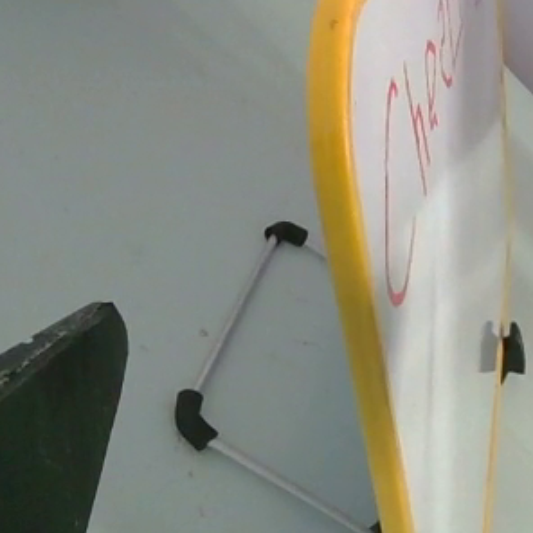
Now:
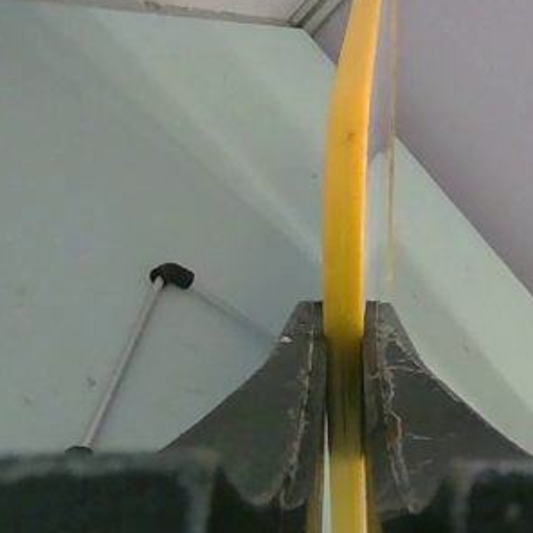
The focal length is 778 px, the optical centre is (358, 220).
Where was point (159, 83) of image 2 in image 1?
[279, 52]
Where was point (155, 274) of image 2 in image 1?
[270, 232]
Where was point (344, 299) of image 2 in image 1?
moved
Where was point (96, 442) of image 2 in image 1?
[206, 386]
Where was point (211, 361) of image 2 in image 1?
[323, 314]
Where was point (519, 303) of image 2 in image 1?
out of view
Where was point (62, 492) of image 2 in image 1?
on the gripper
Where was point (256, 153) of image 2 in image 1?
hidden
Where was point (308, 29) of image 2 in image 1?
out of view
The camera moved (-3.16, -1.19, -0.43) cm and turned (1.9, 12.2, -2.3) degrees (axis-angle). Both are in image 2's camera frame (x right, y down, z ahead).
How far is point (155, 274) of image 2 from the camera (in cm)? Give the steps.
In image 1: (270, 232)
Lens distortion: small
Without the rotation = (270, 232) rotated by (-1.9, -12.2, 2.3) degrees = (94, 252)
Parallax in x = 94 - 155 = -61 px
Pixels from centre = 94 - 358 = -264 px
Depth = (focal length * move right - pixels from centre * move ahead) / parallax = (778 * (-3.16) - (-264) * (-0.43)) / (-61) = (-2458.48 - 113.52) / (-61) = -2572 / (-61) = 42.2 cm
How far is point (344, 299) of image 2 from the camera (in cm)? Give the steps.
In image 1: it moved, so can't triangulate
Depth by eye ~ 12.2 cm
